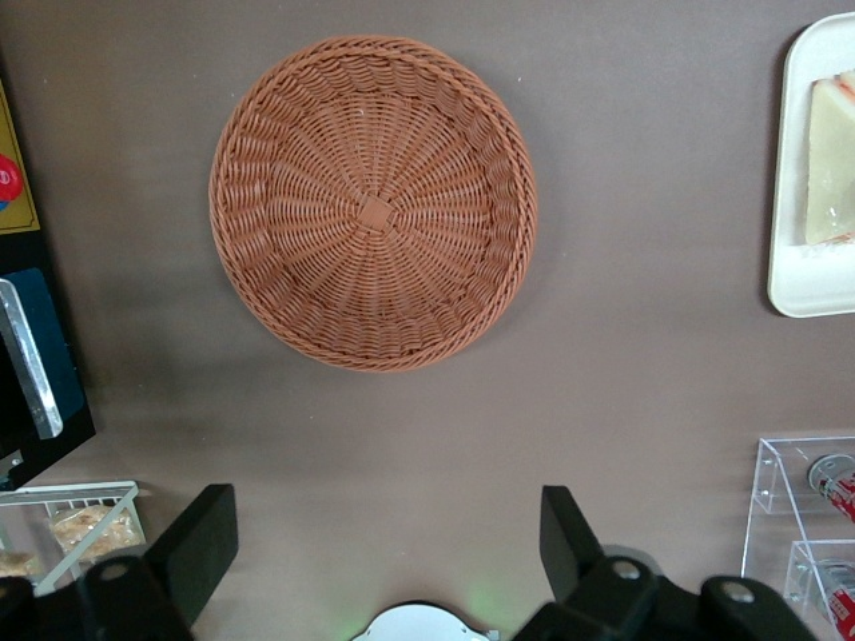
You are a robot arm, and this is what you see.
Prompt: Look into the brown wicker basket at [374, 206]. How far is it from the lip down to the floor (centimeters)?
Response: 4.7 cm.

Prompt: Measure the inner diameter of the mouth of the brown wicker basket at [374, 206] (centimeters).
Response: 27.4 cm.

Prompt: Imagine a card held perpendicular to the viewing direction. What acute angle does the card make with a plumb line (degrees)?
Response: 72°.

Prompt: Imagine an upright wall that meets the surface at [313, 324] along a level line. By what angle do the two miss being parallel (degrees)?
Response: 36°.

